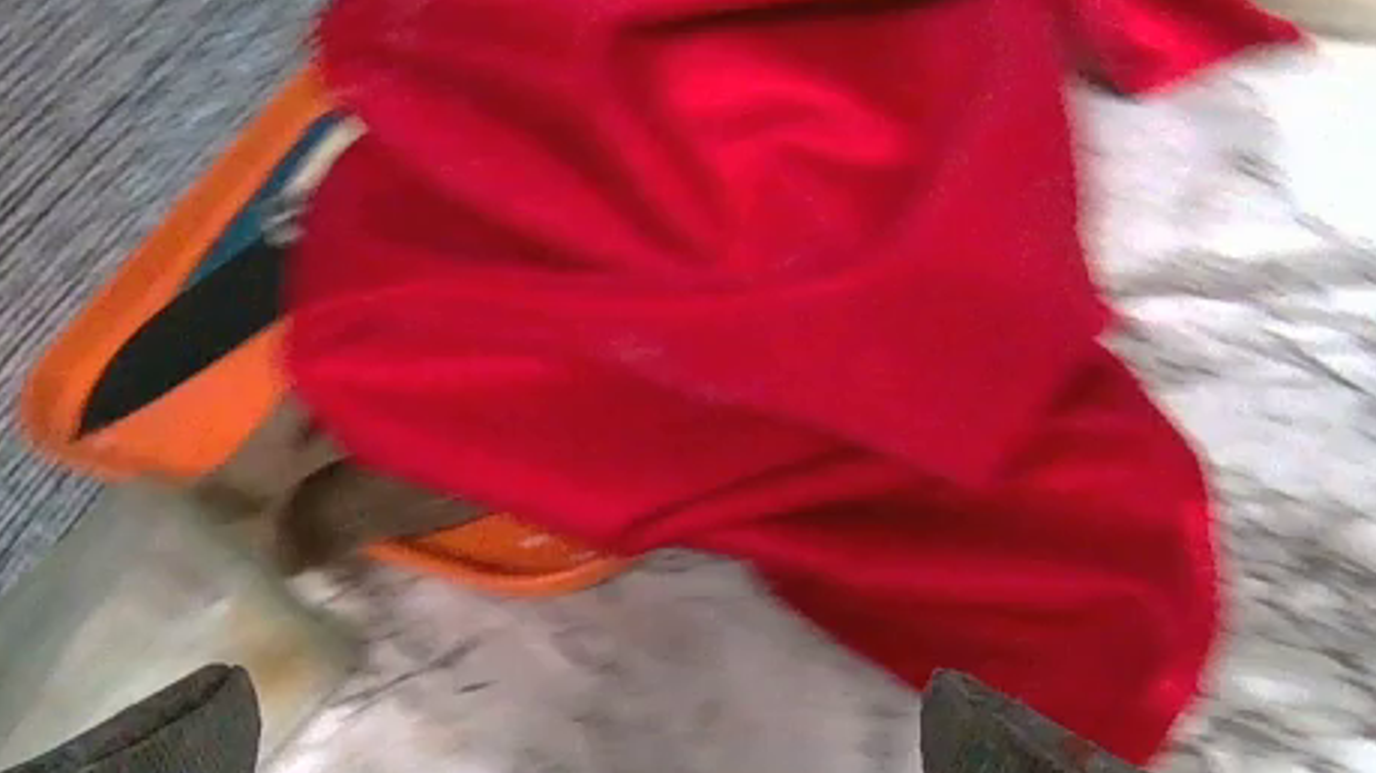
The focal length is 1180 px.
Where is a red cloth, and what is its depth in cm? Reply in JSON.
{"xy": [661, 325], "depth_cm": 21.5}
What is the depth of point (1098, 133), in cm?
34.1
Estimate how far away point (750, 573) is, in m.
0.28
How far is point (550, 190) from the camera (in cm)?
28.5
